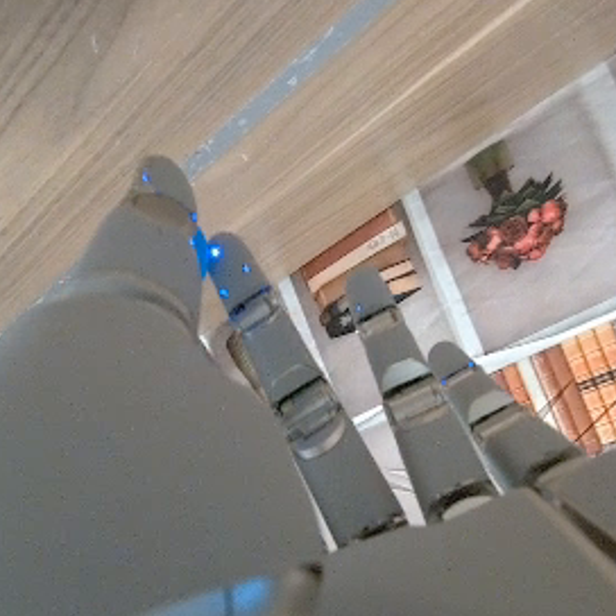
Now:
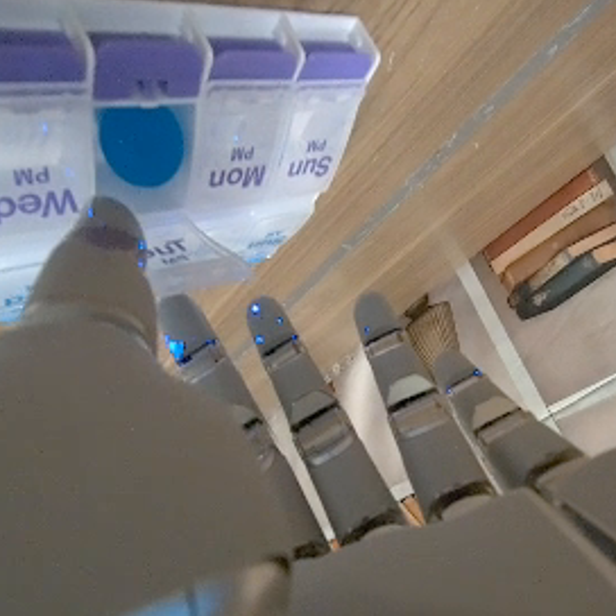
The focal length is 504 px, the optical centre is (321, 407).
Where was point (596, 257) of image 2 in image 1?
[392, 288]
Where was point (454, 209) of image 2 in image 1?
[246, 217]
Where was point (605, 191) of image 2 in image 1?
[401, 231]
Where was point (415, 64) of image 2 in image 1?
[128, 54]
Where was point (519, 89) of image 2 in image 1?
[270, 110]
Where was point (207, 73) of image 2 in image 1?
out of view
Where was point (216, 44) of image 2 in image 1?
out of view
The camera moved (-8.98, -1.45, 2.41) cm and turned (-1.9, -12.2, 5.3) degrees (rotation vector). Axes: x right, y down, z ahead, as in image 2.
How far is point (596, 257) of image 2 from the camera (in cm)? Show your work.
Match in image 1: (392, 288)
Lens distortion: small, but non-square pixels can throw off triangulation
Depth by eye ~ 49.1 cm
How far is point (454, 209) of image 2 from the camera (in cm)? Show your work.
Match in image 1: (246, 217)
Lens distortion: small, but non-square pixels can throw off triangulation
Depth by eye ~ 39.3 cm
